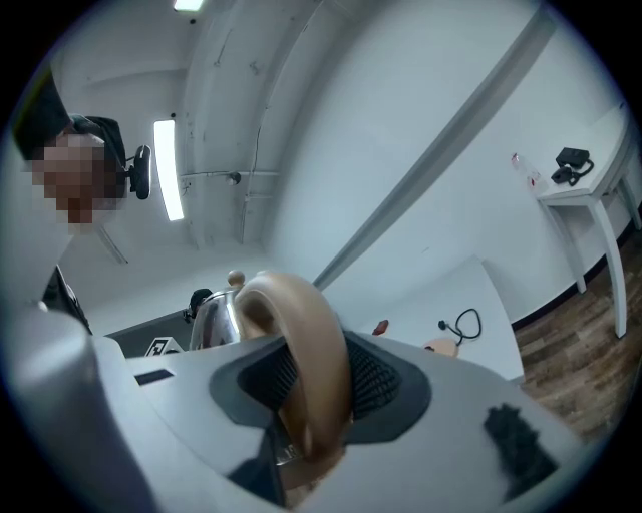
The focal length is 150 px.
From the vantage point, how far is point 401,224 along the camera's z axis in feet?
3.849

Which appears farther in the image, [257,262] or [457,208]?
[257,262]

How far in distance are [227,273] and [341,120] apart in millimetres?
2909

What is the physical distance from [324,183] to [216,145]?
5.051 ft

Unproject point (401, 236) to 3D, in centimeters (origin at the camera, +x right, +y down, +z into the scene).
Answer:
(67.8, -16.3, 119.8)

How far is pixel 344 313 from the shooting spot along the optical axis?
2.025m

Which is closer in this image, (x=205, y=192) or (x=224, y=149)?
(x=224, y=149)

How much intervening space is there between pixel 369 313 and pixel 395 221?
3.541 feet

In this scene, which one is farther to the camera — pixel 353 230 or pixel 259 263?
pixel 259 263

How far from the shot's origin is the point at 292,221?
2121mm

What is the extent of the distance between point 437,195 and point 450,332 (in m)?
0.960

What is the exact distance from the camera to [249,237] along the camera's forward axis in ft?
9.985

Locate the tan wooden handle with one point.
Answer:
[311,360]

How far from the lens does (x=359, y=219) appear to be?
130.5cm

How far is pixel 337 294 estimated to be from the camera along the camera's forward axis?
2.034 meters

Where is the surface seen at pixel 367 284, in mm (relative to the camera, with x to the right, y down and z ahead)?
(499, 308, 1604)

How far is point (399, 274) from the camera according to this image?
129.3 cm

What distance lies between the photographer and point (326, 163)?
140.5cm
